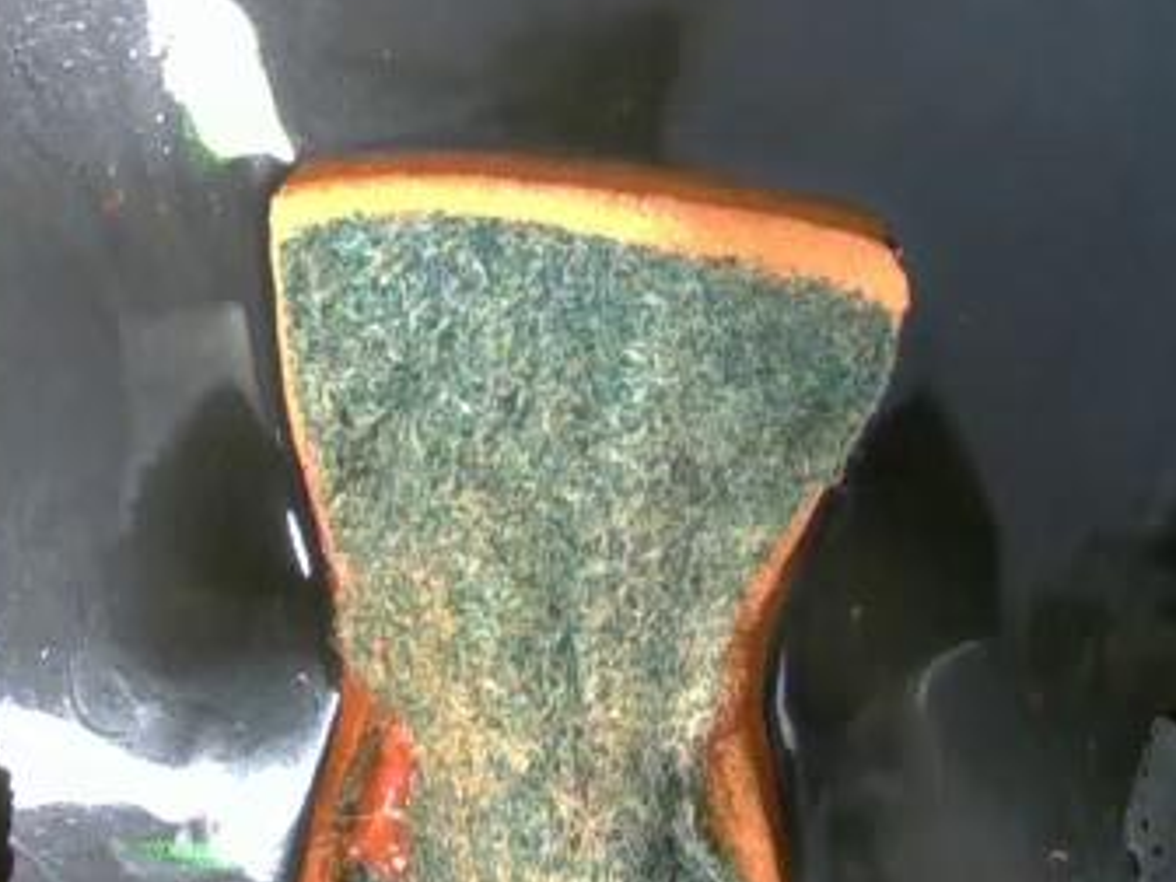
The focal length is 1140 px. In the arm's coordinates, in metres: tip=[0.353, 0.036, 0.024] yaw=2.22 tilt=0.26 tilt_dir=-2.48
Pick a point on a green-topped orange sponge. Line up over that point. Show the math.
Green-topped orange sponge: pixel (586, 547)
Where the gripper would land: (560, 758)
Error right in the image ≈ 0.003 m
Error up in the image ≈ 0.018 m
Image right, in the arm's axes = (cos(yaw), sin(yaw)) = (cos(2.22), sin(2.22)) = (-0.605, 0.797)
Image up, in the arm's axes = (-sin(yaw), cos(yaw)) = (-0.797, -0.605)
Move = error right × image right + error up × image up = 0.003 × (-0.605, 0.797) + 0.018 × (-0.797, -0.605) = (-0.016, -0.008) m
Target = tip + move = (0.353, 0.036) + (-0.016, -0.008) = (0.337, 0.028) m
Length of the move = √((-0.016)² + (-0.008)²) = 0.018 m
Lined up to begin with (within 0.02 m)? 0.018 < 0.02, so yes
